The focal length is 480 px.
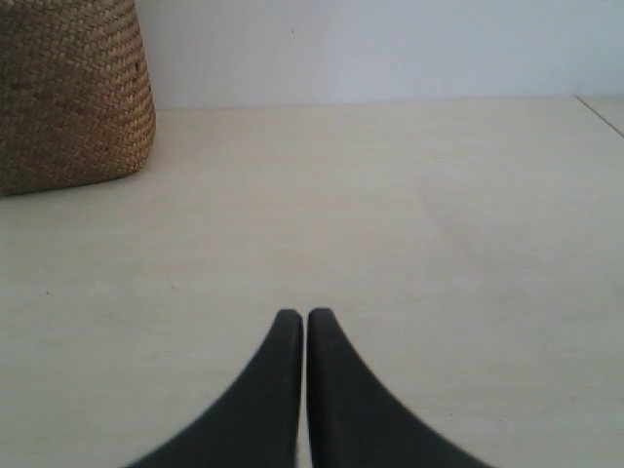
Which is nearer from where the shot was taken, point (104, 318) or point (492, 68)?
point (104, 318)

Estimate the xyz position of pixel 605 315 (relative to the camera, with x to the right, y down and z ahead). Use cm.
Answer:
(20.7, 7.2, 33.9)

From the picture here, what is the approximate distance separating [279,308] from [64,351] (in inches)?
5.87

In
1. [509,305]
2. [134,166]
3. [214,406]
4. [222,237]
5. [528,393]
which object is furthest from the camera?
[134,166]

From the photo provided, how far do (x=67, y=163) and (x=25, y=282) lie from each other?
0.439 ft

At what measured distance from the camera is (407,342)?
1.075 ft

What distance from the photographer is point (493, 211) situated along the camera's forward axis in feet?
1.457

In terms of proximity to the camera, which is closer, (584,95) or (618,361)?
(618,361)

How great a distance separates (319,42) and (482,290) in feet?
1.271

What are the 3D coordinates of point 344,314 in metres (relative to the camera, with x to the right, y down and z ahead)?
(0.025, 0.075, 0.350)

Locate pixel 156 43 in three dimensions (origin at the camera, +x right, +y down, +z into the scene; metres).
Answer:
(-0.194, -0.213, 0.611)

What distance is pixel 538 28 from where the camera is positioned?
0.603 m

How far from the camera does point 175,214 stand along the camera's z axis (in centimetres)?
45.9

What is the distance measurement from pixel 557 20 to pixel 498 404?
1.655 feet

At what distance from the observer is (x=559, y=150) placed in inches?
20.82

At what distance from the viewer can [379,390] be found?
80mm

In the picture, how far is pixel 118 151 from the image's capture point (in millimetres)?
488

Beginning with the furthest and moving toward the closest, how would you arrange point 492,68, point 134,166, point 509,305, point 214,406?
point 492,68, point 134,166, point 509,305, point 214,406

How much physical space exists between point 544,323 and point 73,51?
1.438ft

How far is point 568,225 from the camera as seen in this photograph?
422mm

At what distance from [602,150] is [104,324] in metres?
0.517

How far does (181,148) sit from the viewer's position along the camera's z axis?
57.0 centimetres

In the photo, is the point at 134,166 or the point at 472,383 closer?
the point at 472,383
